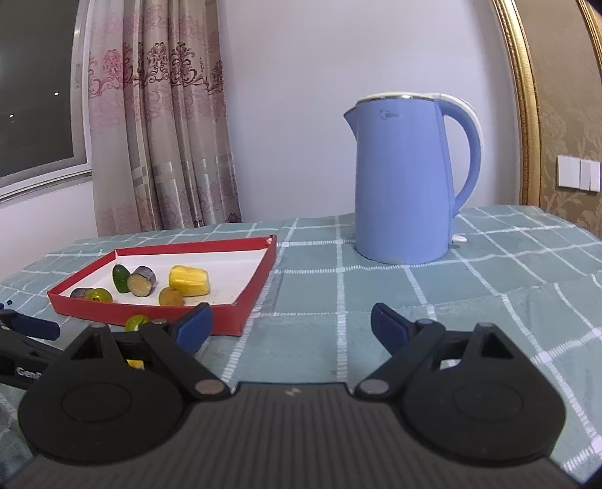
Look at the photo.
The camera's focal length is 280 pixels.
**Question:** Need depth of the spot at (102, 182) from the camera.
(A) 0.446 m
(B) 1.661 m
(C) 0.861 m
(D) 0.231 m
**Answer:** (C) 0.861 m

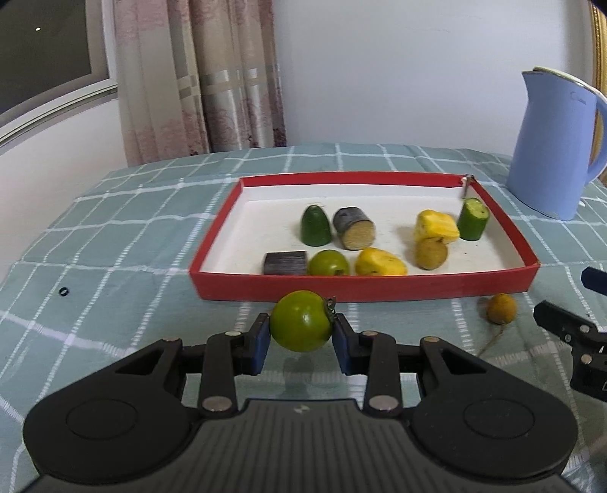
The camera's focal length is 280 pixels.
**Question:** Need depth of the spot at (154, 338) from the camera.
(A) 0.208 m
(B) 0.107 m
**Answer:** (A) 0.208 m

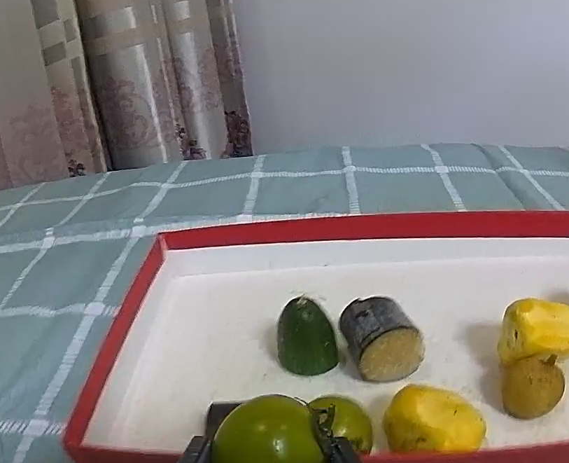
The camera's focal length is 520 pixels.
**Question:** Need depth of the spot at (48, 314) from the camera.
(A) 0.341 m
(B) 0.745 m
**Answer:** (A) 0.341 m

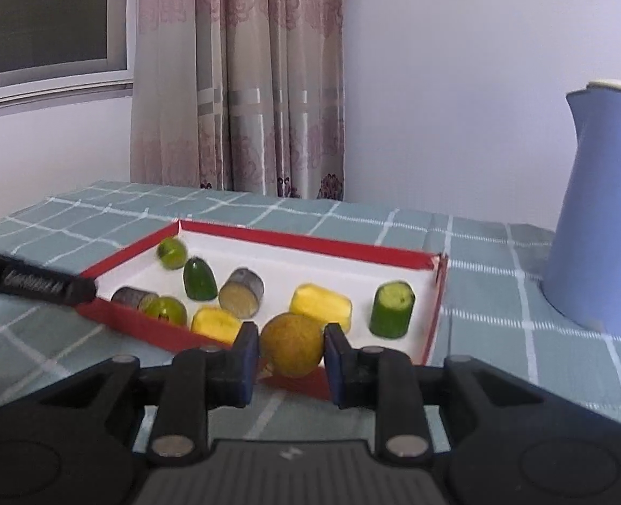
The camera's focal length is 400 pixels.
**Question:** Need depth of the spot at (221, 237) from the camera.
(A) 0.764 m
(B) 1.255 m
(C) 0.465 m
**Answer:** (C) 0.465 m

